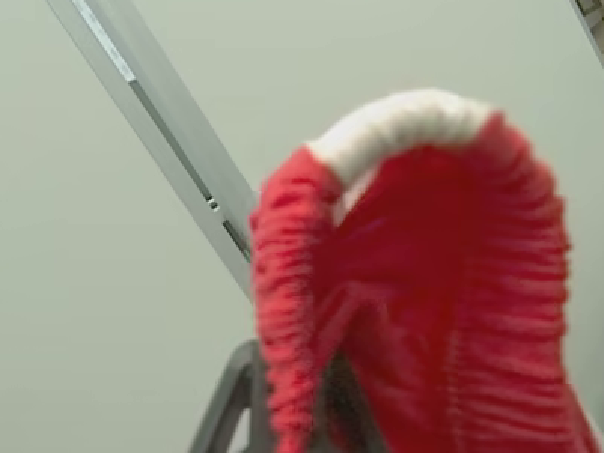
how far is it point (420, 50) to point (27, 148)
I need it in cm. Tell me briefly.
The vector from point (420, 50) to point (27, 148) has a length of 63.2cm.
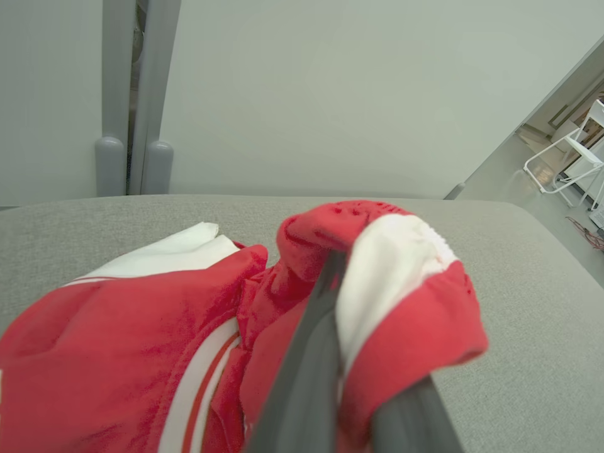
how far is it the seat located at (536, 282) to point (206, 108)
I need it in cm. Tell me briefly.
The vector from the seat located at (536, 282) to point (206, 108) has a length of 64.2cm.
